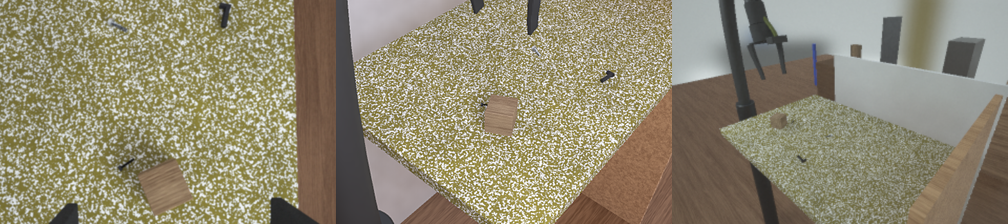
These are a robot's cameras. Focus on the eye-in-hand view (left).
Is the cube within 2 centimetres of the gripper's line of approach?
(A) Yes
(B) No
Answer:
B
What's the distance from the claw tips to the hex key?
(A) 14.4 centimetres
(B) 32.5 centimetres
(C) 21.6 centimetres
Answer:
B
Give the along-axis distance from the fingertip plane to the cube.
(A) 5.6 centimetres
(B) 9.5 centimetres
(C) 26.6 centimetres
(D) 15.8 centimetres
Answer:
D
